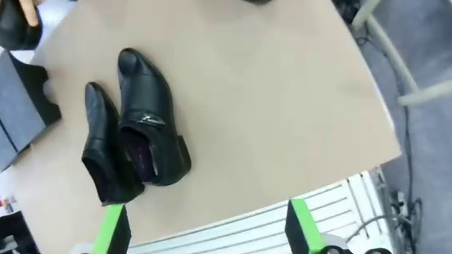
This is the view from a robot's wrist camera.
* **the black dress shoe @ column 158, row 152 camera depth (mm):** 490
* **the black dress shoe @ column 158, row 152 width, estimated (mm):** 102
